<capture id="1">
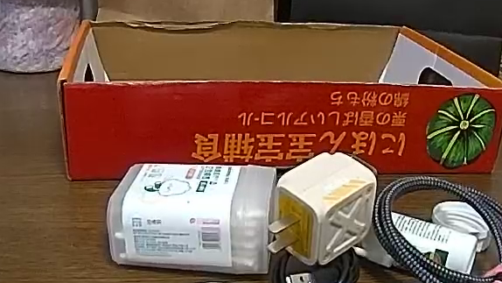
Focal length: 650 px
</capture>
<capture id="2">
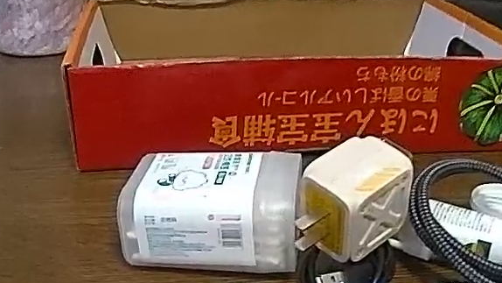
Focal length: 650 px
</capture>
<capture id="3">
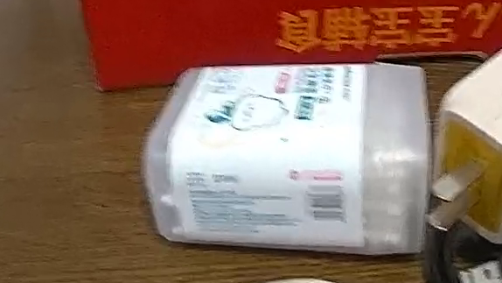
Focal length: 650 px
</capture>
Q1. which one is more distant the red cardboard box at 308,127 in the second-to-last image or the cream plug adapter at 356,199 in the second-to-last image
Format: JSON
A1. {"result": "red cardboard box"}

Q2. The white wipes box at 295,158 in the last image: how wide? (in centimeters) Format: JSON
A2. {"result_cm": 8.3}

